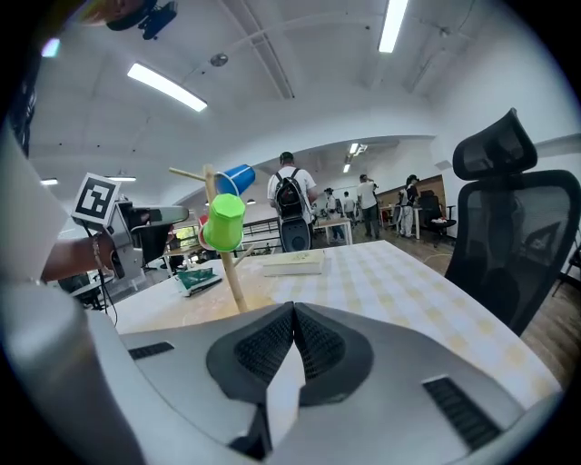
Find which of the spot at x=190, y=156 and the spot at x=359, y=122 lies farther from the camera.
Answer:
spot at x=190, y=156
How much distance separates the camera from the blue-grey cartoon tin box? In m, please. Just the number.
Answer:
No blue-grey cartoon tin box in this image
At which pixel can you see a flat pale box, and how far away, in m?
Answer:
x=292, y=263, 0.47m
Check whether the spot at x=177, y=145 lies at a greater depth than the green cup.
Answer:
Yes
